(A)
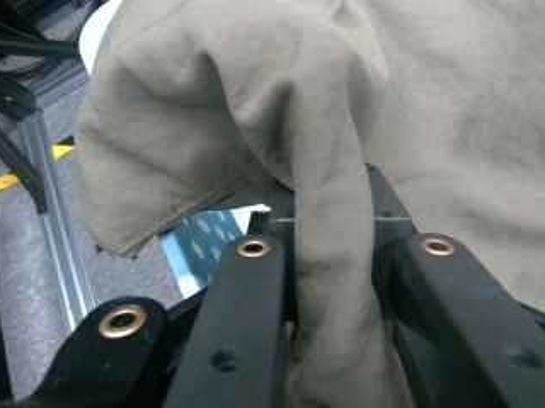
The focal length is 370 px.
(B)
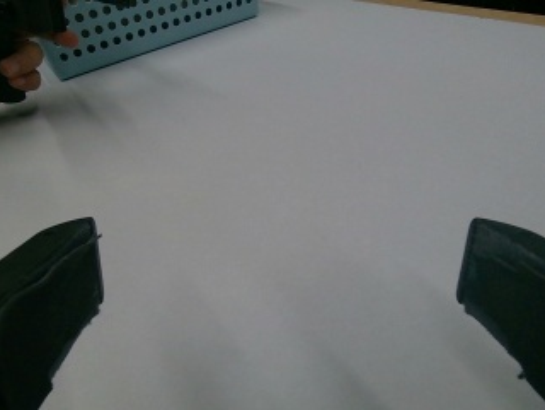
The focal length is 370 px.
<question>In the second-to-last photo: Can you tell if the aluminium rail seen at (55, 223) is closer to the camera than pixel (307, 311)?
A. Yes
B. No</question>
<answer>B</answer>
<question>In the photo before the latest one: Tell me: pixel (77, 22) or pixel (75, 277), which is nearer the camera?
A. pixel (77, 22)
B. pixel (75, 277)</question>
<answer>B</answer>
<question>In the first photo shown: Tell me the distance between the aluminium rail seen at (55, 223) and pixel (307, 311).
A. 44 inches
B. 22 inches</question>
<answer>A</answer>
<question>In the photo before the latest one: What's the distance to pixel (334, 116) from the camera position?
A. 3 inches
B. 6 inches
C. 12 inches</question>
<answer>A</answer>
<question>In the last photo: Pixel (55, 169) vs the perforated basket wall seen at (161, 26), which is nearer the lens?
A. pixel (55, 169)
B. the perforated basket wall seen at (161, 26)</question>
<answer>A</answer>
